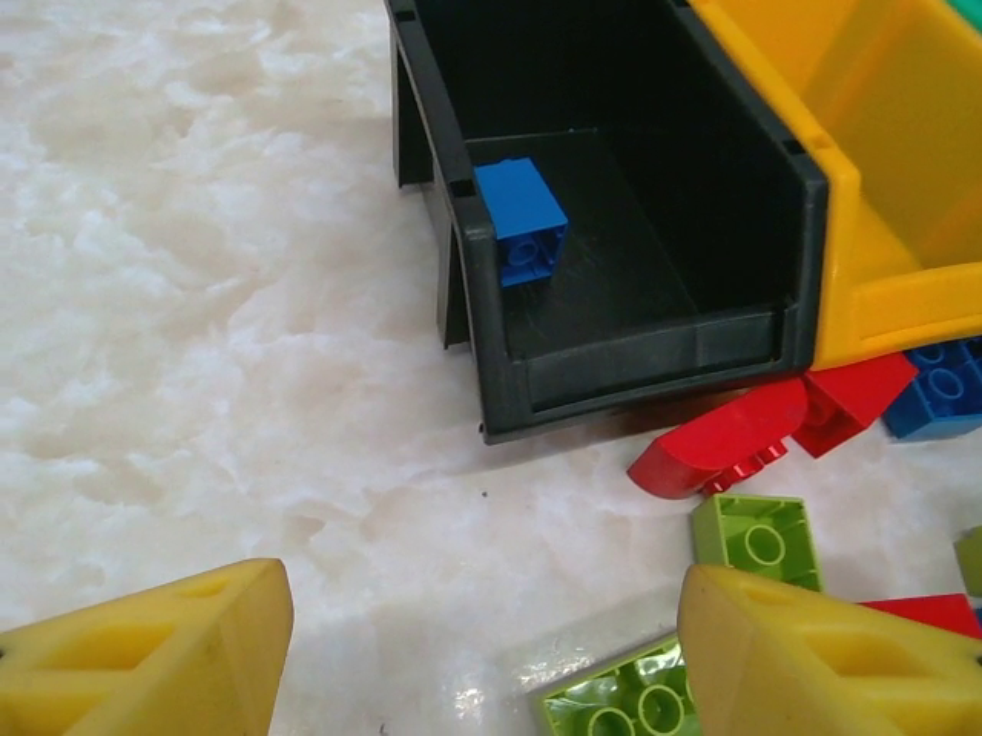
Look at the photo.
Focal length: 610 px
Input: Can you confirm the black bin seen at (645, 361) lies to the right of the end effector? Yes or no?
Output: yes
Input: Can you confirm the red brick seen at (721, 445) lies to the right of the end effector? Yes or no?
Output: yes
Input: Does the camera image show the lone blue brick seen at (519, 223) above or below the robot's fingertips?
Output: above
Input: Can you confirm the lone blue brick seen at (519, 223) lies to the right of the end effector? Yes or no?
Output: yes
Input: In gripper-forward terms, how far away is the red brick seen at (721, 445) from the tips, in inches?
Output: 4.0 in
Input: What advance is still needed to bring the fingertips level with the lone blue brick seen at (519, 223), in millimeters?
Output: 162 mm
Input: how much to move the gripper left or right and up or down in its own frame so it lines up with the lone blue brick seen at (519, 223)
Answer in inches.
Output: right: 0.5 in, up: 0.9 in
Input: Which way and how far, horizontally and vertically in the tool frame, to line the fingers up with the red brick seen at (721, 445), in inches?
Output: right: 3.1 in, down: 1.5 in
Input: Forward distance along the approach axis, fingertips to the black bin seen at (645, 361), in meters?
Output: 0.110 m
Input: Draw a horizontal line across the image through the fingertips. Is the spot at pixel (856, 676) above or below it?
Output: below
